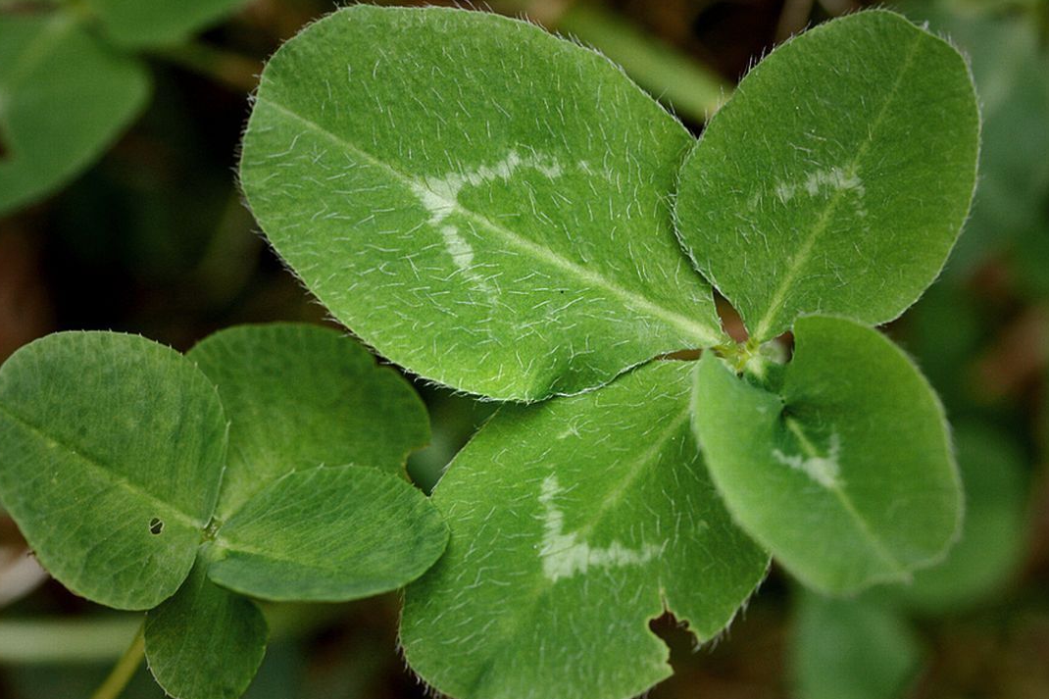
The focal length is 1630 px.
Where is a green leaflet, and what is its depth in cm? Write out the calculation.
Location: (476, 198)
Opposite edges: (263, 76), (719, 341)
Size in the image = sqrt((719 - 263)^2 + (341 - 76)^2) = 527 px
True size: about 2.4 cm
Distance = focal length * true size / size in the image = 1630 * 2.4 / 527 = 7.4 cm
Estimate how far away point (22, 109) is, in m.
0.103
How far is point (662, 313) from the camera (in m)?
0.077
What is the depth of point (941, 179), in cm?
7.3
